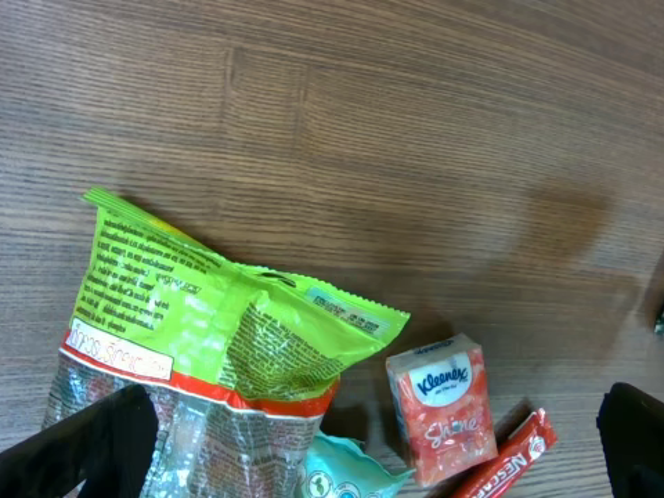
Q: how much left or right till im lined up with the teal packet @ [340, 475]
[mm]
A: Left by 19 millimetres
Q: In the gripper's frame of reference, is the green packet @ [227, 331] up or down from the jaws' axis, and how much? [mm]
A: Down by 38 millimetres
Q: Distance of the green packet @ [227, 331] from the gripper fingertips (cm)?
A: About 10.7 centimetres
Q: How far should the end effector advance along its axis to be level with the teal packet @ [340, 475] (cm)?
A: About 8.5 centimetres
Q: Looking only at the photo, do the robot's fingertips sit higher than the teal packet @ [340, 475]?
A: Yes
